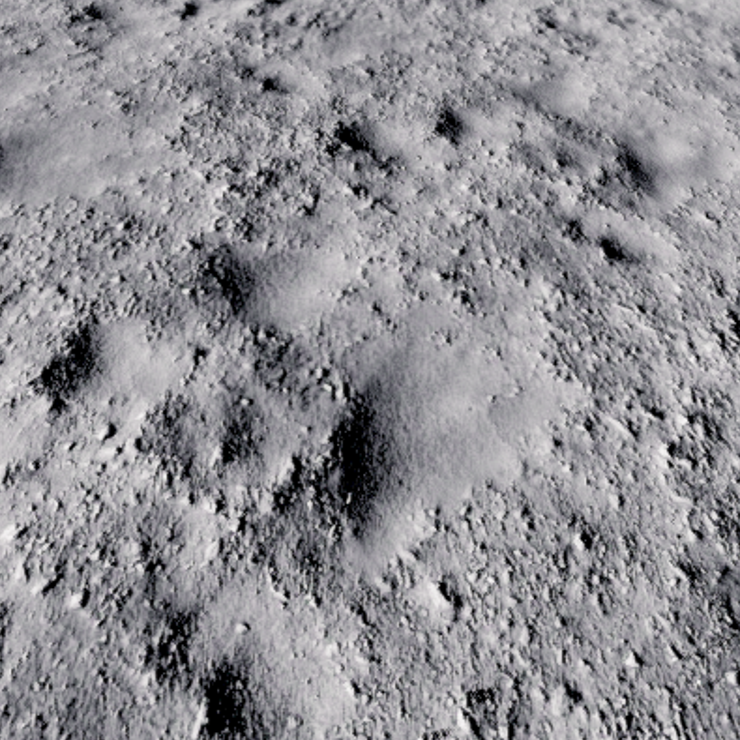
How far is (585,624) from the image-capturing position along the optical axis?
3.08 m

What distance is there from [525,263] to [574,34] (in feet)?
16.0

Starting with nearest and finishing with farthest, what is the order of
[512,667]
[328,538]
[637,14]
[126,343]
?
[512,667] < [328,538] < [126,343] < [637,14]

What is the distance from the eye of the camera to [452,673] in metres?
2.99

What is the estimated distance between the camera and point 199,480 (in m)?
3.64

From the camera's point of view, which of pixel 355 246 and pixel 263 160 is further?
pixel 263 160

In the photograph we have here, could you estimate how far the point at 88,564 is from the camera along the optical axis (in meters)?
3.37

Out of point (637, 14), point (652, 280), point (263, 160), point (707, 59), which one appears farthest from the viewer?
point (637, 14)

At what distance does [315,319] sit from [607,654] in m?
2.75

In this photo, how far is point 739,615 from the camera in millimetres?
3074

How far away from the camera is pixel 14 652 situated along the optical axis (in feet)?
10.3

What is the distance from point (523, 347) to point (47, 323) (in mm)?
3236

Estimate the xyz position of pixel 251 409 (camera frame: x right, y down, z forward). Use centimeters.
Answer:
(-70, 23, 390)

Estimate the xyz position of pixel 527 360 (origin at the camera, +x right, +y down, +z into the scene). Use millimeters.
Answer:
(1125, -73, 4119)

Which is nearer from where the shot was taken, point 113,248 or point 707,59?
point 113,248

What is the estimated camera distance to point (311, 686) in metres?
3.00

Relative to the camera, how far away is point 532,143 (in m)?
5.82

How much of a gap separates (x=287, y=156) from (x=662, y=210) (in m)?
3.52

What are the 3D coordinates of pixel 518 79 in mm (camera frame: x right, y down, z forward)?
(1769, -3465, 6717)

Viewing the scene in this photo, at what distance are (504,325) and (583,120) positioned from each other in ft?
10.6

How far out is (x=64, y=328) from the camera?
433 cm

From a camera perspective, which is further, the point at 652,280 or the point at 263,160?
the point at 263,160

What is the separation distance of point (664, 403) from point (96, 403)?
143 inches
